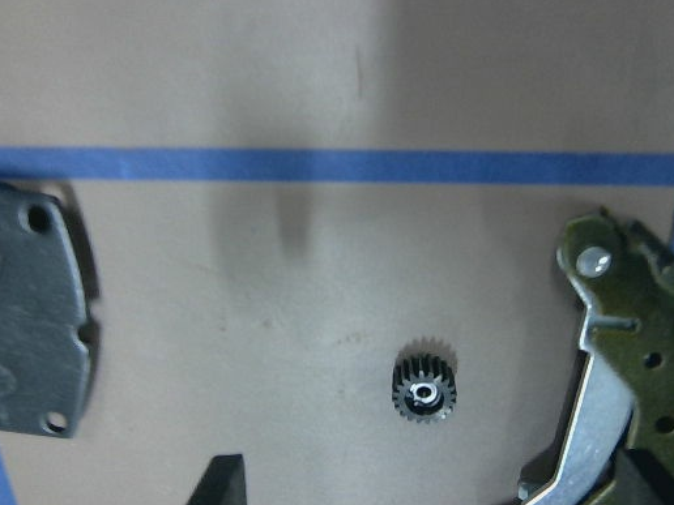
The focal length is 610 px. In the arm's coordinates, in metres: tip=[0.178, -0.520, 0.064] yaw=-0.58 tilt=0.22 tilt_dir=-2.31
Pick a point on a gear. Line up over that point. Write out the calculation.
Gear: at (423, 388)
Going straight down, the gripper lands at: (421, 377)
Gap right in the image ≈ 0.001 m
Gap up in the image ≈ -0.005 m
Image right, in the arm's axes = (cos(yaw), sin(yaw)) = (cos(-0.58), sin(-0.58)) = (0.836, -0.548)
Image up, in the arm's axes = (-sin(yaw), cos(yaw)) = (0.548, 0.836)
Move = gap right * image right + gap up * image up = 0.001 * (0.836, -0.548) + (-0.005) * (0.548, 0.836) = (-0.002, -0.005) m
Target = tip + move = (0.178, -0.520) + (-0.002, -0.005) = (0.176, -0.525) m
Distance to move = sqrt((-0.002)^2 + (-0.005)^2) = 0.005 m
Lined up before moving (within 0.02 m)? 0.005 < 0.02, so yes
